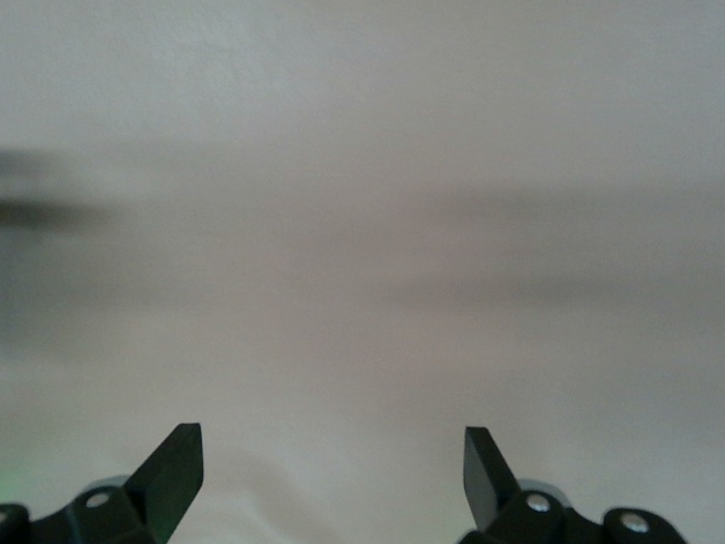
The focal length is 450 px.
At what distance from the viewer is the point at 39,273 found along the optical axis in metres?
0.542

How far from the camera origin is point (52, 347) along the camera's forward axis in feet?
1.899

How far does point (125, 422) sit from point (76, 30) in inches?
18.94

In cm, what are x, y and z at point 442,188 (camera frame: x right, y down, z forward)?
(8.5, -8.8, 47.1)

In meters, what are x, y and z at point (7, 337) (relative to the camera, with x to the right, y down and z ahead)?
(-0.460, 0.085, 0.578)

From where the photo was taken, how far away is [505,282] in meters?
0.502

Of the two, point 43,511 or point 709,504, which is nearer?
point 709,504

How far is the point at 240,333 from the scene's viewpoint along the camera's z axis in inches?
21.68

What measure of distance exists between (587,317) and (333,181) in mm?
327

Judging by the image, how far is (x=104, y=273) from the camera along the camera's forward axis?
1.757 feet

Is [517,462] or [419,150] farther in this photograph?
[517,462]

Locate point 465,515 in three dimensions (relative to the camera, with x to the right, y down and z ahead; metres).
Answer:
(0.148, 0.348, 0.632)

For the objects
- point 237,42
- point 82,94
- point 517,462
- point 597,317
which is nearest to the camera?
point 237,42

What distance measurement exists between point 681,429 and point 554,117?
0.427 metres

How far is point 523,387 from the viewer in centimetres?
55.0

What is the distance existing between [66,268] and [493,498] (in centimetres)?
58.0

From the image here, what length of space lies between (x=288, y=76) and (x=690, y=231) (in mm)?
450

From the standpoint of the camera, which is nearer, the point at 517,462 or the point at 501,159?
the point at 501,159

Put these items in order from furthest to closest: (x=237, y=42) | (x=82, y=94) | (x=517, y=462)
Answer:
(x=517, y=462) > (x=82, y=94) > (x=237, y=42)

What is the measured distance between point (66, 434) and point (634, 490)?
2.593ft

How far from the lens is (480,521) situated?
0.421ft

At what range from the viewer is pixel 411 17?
1.366 feet

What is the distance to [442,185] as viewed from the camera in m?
0.470
